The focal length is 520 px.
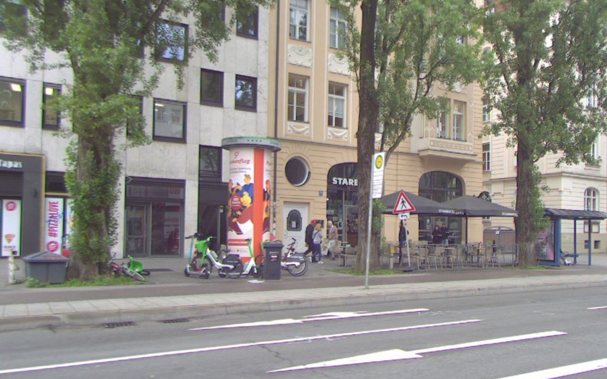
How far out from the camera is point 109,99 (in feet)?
39.3

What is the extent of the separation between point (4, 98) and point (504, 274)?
21.2 meters

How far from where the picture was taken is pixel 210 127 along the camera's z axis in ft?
79.0

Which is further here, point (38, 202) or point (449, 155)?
point (449, 155)

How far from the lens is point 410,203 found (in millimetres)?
18405

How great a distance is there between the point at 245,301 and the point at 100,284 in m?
4.21

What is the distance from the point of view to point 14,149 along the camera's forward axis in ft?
66.5

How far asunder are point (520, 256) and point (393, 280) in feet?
35.1

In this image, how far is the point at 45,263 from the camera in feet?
42.5

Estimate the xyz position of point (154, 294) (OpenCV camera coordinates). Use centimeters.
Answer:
(-305, 209, 1083)

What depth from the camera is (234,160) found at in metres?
16.8

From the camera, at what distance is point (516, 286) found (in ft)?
45.5

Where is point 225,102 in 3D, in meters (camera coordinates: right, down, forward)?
(-3.57, -3.80, 24.45)

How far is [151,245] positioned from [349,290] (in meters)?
17.2

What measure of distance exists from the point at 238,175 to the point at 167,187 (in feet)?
35.1

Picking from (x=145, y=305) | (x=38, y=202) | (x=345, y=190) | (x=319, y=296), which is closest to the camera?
(x=145, y=305)

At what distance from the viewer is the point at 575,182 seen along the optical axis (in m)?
36.6

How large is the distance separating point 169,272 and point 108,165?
11.7 ft

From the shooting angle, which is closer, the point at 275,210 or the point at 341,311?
the point at 341,311

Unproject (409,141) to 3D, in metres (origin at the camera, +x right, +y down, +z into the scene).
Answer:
(6.00, -2.58, 29.48)

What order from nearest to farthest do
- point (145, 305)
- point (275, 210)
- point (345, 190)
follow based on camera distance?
point (145, 305), point (275, 210), point (345, 190)

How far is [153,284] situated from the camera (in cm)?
1269

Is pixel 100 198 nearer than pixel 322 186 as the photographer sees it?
Yes
